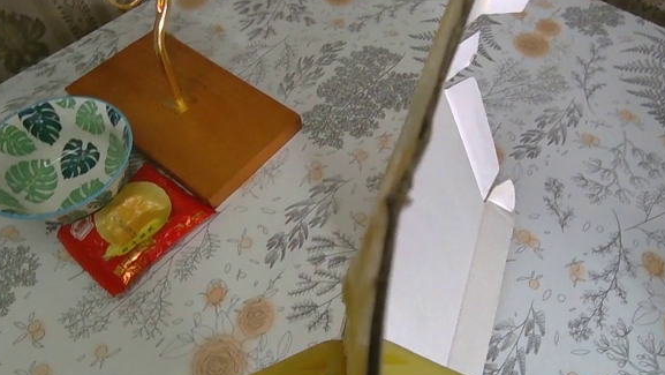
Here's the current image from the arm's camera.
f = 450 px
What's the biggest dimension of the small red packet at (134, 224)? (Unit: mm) About 98 mm
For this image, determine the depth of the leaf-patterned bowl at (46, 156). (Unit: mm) About 399 mm
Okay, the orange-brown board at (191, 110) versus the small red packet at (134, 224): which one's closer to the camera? The small red packet
